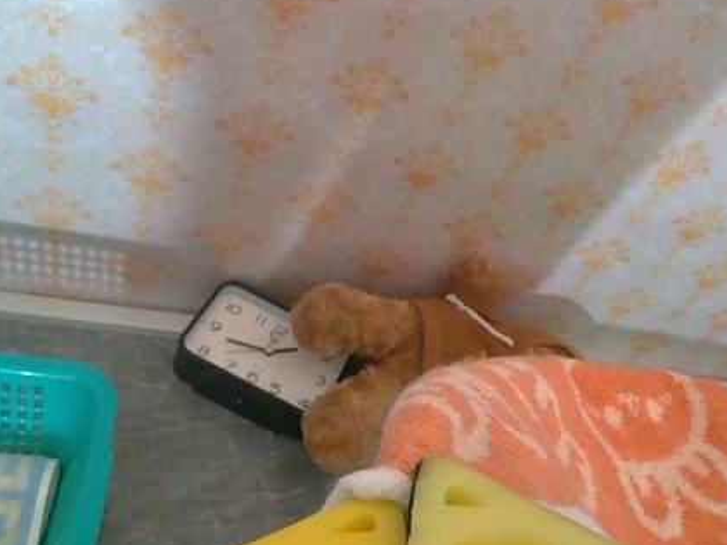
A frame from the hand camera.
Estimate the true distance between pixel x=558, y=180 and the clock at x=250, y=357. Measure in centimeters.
Measured in 3D, the distance from pixel x=558, y=180 to the clock at x=250, y=357 is 32 centimeters.
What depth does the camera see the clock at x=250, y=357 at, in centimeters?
In this image, the depth of the clock at x=250, y=357 is roughly 62 centimeters.
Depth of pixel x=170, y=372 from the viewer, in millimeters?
Seen from the camera, pixel x=170, y=372 lies at a depth of 625 millimeters.
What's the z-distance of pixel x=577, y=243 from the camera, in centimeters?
Relative to the camera, pixel x=577, y=243 sits at a depth of 65 centimeters.
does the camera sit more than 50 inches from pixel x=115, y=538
Nope.
